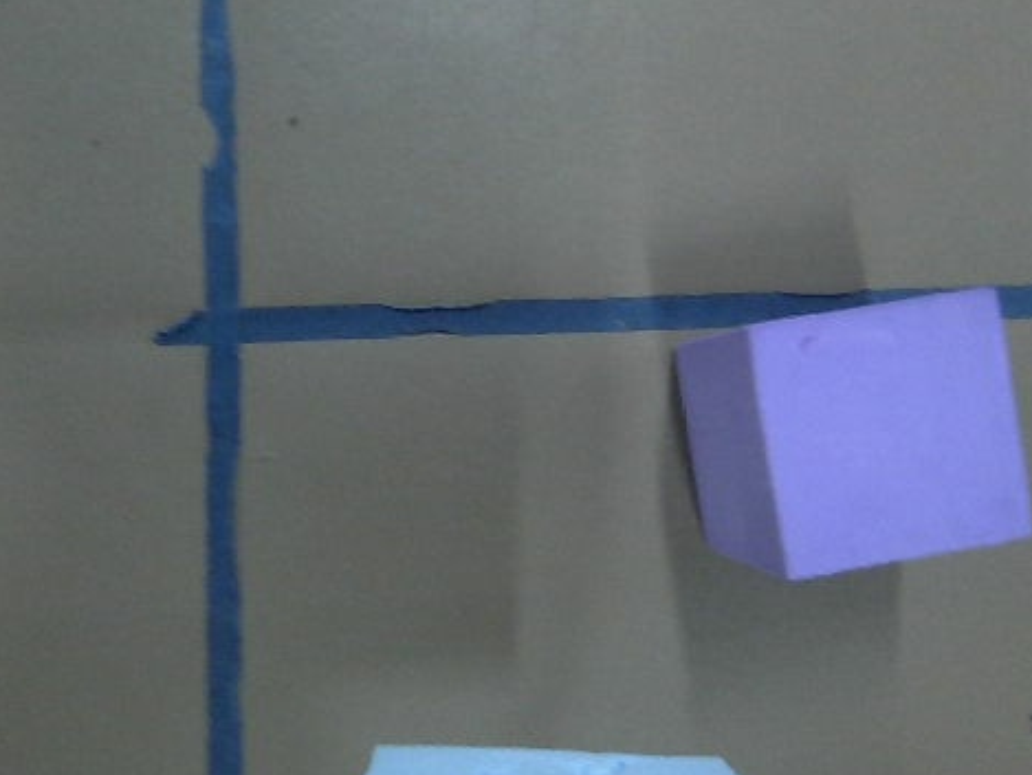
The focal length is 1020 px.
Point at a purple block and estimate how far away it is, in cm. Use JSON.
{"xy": [852, 434], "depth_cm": 23.4}
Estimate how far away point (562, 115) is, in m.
0.291
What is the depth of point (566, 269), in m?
0.291
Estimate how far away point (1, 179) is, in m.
0.279
